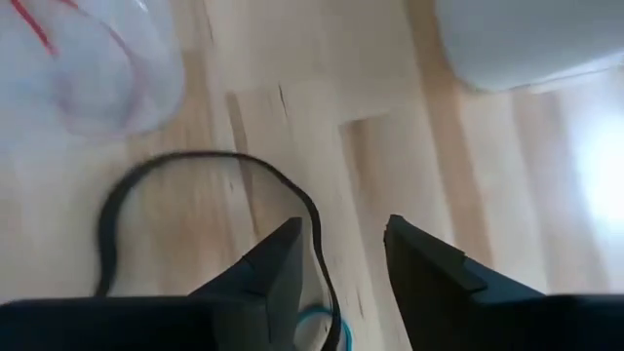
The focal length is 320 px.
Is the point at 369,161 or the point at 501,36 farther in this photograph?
the point at 369,161

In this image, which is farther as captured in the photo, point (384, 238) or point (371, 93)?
point (371, 93)

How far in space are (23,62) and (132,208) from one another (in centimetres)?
7.2

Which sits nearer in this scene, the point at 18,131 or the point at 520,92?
the point at 18,131

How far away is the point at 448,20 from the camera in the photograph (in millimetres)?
140

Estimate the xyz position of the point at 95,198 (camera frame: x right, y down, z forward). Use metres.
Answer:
(-0.092, 0.009, 0.129)

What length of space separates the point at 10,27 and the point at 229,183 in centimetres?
10.6

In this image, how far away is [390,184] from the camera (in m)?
0.146

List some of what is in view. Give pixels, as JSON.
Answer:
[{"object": "black band", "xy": [211, 211]}]

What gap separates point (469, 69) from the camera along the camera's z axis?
14.0cm

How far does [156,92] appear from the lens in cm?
13.3

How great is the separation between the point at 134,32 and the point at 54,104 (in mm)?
44

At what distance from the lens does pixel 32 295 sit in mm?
125

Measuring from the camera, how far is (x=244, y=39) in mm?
138

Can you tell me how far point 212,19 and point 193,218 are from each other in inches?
3.42

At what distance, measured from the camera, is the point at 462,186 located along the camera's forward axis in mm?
151

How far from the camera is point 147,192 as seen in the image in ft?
0.432

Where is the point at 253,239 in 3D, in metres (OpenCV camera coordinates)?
(-0.028, 0.027, 0.137)
